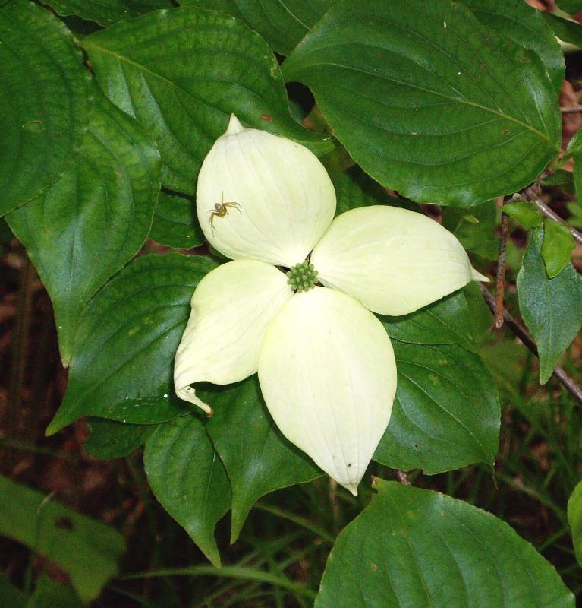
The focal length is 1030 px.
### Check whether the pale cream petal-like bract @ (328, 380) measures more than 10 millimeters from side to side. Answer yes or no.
yes

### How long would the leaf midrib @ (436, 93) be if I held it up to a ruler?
~74 millimeters

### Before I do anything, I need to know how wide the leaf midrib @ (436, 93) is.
~1 millimeter

